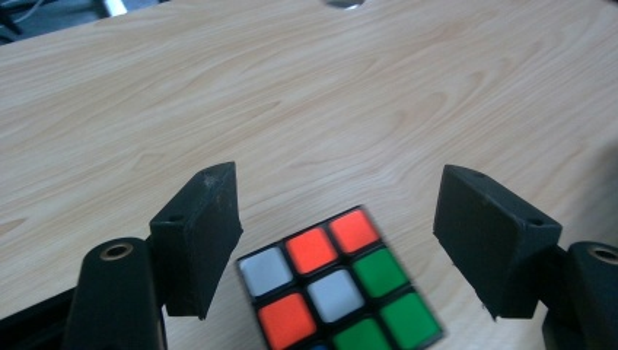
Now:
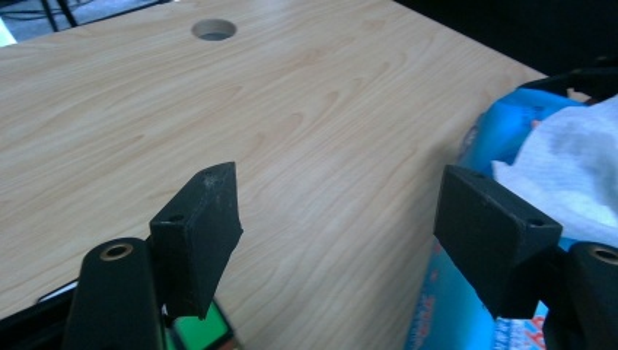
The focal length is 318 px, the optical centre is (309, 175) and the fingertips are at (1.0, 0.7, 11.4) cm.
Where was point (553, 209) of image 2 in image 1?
out of view
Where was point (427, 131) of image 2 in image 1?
[597, 126]
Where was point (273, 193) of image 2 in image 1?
[420, 177]
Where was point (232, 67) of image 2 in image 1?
[364, 38]
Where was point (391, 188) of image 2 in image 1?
[556, 188]
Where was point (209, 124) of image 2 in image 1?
[346, 96]
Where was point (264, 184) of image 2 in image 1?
[410, 166]
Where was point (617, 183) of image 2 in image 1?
out of view
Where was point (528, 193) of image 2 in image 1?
out of view
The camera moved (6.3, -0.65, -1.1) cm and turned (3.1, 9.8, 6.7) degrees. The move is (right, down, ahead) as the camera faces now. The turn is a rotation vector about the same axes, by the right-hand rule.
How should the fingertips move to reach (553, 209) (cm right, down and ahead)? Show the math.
Same point in image 1: out of view, so can't triangulate
Depth ≈ 15.0 cm
Right of the camera ≈ 11.7 cm
Down from the camera ≈ 1.6 cm
From the fingertips = (right, down, depth) − fingertips = (11.7, 1.6, 15.0) − (1.0, 0.7, 11.4) = (10.7, 0.9, 3.6) cm
Would the fingertips close on that exact spot? no
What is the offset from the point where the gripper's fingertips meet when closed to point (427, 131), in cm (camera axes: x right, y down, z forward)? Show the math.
Same point in image 1: (597, 126)
Lens distortion: small
With the camera's turn undone = (597, 126) rotated by (-3.1, -9.8, -6.7) degrees = (503, 122)
Shift in x = 503 − 427 = 76 px
Pixels from centre = 503 − 309 = 194 px
Depth = (focal length × move right − pixels from centre × move ahead) ÷ shift = (318 × 6.3 − 194 × (-1.1)) ÷ 76 = (2003.4 − (-213.4)) ÷ 76 = 2216.8 ÷ 76 = 29.2 cm
Right of the camera = (x − centre x) × depth ÷ focal length = (427 − 309) × 29.2 ÷ 318 = 10.8 cm
Down from the camera = (y − centre y) × depth ÷ focal length = (131 − 175) × 29.2 ÷ 318 = -4.0 cm
From the fingertips = (right, down, depth) − fingertips = (10.8, -4.0, 29.2) − (1.0, 0.7, 11.4) = (9.8, -4.7, 17.8) cm
Would the fingertips close on that exact spot? no
